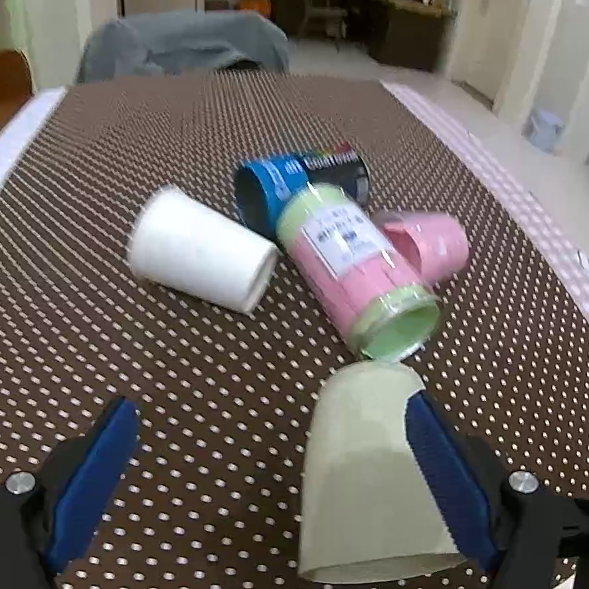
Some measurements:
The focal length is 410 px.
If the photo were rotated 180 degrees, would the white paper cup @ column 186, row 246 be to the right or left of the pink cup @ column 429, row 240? right
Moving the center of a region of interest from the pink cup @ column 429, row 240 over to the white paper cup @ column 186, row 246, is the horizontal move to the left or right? left
